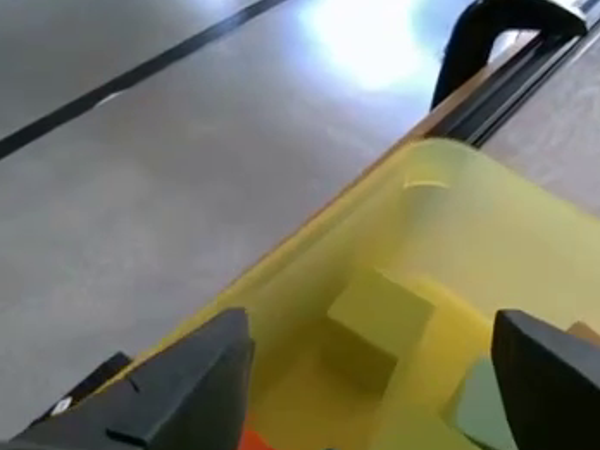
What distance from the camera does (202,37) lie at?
1.94 meters

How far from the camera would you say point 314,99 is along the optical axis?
173.2cm

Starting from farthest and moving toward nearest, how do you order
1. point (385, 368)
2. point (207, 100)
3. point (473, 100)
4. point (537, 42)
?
point (207, 100) > point (537, 42) > point (473, 100) > point (385, 368)

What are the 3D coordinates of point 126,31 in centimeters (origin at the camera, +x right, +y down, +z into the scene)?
(-59.9, -66.7, 195.2)

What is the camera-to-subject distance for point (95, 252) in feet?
4.30

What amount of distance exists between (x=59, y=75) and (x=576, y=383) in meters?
1.94

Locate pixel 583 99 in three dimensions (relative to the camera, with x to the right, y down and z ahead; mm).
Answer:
(176, -78, 346)

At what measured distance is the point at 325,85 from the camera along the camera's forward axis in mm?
1783

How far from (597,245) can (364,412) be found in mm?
100

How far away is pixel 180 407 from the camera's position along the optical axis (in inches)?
2.72

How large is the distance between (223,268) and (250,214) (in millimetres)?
178

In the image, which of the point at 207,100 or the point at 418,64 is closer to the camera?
the point at 207,100

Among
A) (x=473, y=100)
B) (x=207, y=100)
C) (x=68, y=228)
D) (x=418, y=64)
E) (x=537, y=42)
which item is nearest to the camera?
(x=473, y=100)

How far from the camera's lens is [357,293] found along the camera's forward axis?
0.670 ft

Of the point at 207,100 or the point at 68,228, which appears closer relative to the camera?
the point at 68,228

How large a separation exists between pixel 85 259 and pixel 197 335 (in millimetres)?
1298

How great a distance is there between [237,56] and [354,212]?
178.9cm

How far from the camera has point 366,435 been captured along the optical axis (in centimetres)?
19.8

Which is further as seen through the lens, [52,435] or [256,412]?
[256,412]

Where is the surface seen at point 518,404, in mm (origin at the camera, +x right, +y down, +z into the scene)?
(37, 30, 92)

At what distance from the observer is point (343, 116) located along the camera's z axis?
1685mm

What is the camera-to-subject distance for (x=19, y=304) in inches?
47.63

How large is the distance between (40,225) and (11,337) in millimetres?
310
